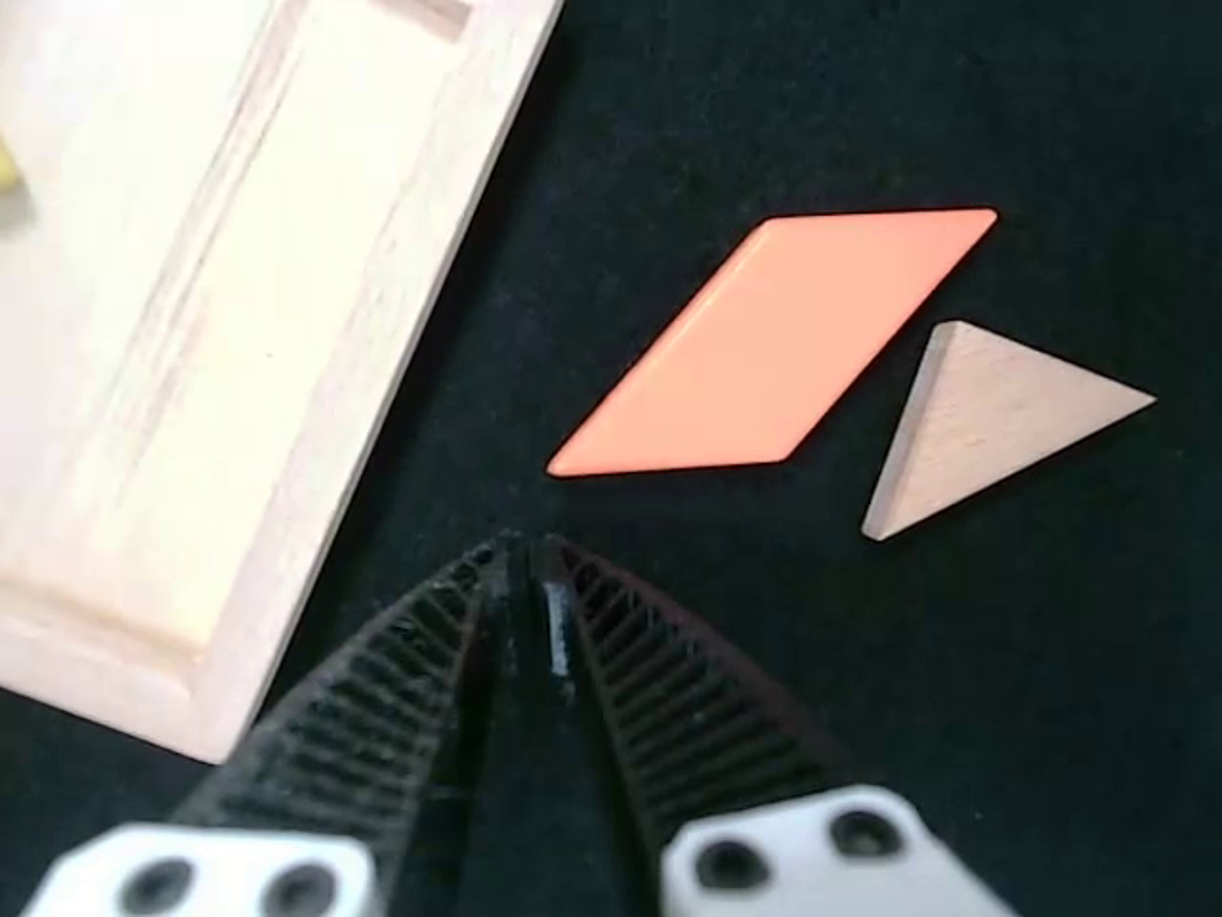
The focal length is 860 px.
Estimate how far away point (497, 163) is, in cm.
13.1
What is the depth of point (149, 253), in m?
0.127
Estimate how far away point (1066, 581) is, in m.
0.144
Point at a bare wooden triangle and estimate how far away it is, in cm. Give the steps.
Location: (993, 423)
Edges: (938, 326), (1013, 475)
Span in pixels = sqrt((1013 - 938)^2 + (475 - 326)^2) = 167 px
Real span ≈ 2.6 cm
Distance from the camera = focal length * real span / span in pixels = 860 * 2.6 / 167 = 13.4 cm
